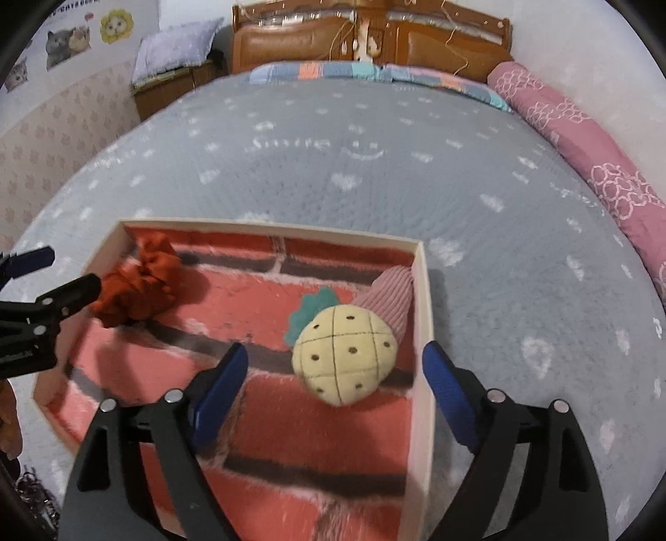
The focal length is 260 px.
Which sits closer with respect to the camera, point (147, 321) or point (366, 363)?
point (366, 363)

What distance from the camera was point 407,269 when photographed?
0.20 m

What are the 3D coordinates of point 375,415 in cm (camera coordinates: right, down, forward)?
(2.7, 9.2, 14.5)

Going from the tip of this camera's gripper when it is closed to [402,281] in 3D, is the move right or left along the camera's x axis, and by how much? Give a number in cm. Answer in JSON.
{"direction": "right", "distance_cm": 5.1}

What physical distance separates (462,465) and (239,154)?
486 millimetres

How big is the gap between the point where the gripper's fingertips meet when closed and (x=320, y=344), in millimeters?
13

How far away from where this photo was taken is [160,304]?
0.18m

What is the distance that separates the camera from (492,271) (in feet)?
0.72

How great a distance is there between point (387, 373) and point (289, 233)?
0.444 ft

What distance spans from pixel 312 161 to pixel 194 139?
33.3 centimetres

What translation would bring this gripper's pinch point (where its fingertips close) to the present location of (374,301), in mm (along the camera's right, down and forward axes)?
(26, -17, 41)

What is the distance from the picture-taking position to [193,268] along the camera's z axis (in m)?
0.22

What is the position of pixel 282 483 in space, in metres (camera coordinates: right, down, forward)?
(-0.032, 0.129, 0.116)

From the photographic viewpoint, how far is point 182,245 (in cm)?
23.5

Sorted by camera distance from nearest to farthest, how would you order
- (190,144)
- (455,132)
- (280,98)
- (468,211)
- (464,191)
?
(468,211), (464,191), (190,144), (455,132), (280,98)

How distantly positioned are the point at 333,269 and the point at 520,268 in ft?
0.66

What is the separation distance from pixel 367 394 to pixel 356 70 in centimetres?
123.9

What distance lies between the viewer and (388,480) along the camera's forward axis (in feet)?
0.38

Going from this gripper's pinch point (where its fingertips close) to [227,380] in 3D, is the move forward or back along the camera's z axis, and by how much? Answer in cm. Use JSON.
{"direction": "back", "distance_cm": 3.9}

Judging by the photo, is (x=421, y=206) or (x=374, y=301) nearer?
(x=374, y=301)

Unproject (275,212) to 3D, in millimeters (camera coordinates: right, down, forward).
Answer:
(-64, -66, 270)

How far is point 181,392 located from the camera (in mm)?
71

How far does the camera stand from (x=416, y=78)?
0.88 metres

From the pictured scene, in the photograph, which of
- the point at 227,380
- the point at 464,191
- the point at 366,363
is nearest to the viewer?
the point at 227,380

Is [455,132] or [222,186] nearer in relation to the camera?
[222,186]

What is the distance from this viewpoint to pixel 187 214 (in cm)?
27.5

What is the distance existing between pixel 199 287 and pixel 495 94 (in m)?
1.40
